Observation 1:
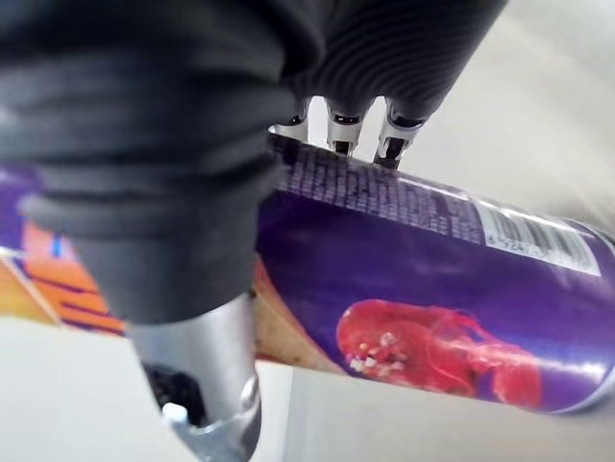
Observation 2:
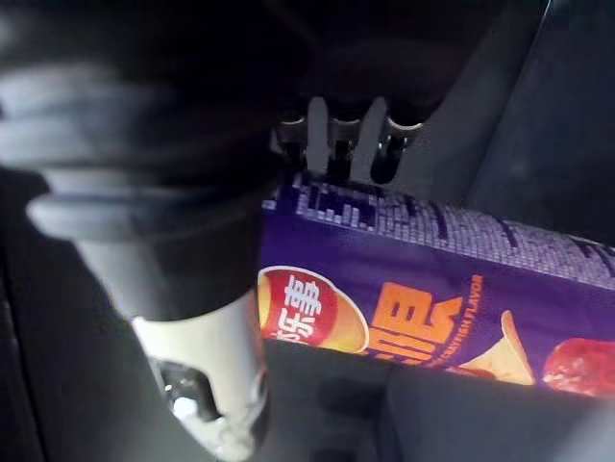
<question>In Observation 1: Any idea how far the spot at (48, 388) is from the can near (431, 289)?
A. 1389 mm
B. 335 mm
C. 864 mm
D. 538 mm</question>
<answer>D</answer>
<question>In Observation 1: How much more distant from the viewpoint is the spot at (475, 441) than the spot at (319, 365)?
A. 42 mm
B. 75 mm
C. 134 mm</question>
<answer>B</answer>
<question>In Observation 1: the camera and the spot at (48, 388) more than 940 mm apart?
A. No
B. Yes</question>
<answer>A</answer>
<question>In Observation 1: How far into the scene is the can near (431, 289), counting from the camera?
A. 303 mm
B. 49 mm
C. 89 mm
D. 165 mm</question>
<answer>C</answer>
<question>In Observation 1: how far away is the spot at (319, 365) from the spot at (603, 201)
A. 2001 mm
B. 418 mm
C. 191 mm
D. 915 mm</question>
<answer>C</answer>
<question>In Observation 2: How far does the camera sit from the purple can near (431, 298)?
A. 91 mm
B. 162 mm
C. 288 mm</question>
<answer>A</answer>
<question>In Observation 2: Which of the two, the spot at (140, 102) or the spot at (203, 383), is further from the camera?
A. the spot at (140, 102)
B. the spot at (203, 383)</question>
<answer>B</answer>
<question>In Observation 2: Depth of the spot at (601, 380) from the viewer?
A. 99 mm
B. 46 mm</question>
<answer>A</answer>
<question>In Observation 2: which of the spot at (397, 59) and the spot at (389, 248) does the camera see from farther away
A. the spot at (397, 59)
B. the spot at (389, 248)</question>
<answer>B</answer>
